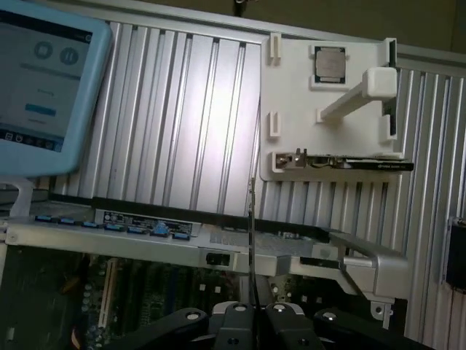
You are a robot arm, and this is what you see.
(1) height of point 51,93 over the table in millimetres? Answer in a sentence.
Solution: Its height is 29 millimeters.
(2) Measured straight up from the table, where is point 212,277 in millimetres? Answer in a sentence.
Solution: Its height is 18 millimeters.
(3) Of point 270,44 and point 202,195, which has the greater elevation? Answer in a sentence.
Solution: It's point 270,44.
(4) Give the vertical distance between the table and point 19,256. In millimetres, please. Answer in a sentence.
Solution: It's 149 millimeters up.
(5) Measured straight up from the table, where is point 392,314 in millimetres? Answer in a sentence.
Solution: It's 169 millimeters up.
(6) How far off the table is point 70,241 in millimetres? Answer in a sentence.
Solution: Its height is 169 millimeters.
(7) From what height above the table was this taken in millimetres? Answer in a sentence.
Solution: It's 411 millimeters up.
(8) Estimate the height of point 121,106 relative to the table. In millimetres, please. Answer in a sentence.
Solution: Its height is 0 millimeters.
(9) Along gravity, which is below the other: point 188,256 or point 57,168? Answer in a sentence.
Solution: Point 57,168 is lower.
